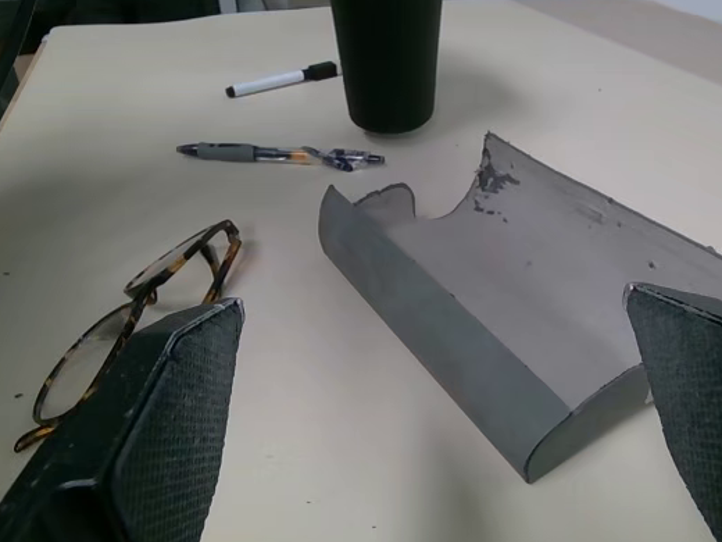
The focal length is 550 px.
> From the camera's point of view, is pixel x=104, y=273 more than 200 millimeters away? True or false?
True.
> hey which is further back, pixel x=193, y=166 or pixel x=636, y=412
pixel x=193, y=166
> Please report the distance between the lens and pixel x=221, y=193. Measure in mm. Just the number.
327
> distance from camera to pixel x=532, y=382 (mm)? Just the number.
168
> please estimate depth for pixel x=396, y=145
Measure in mm. Just the number.
377
> Camera distance of pixel x=633, y=325 (mm)? Just the number.
100
> Distance of pixel x=193, y=166 relative to pixel x=221, y=193 (mm)? Just the number.
47
> Say how far pixel x=396, y=145 is from pixel x=636, y=412. Measure in mm. Just the number.
243
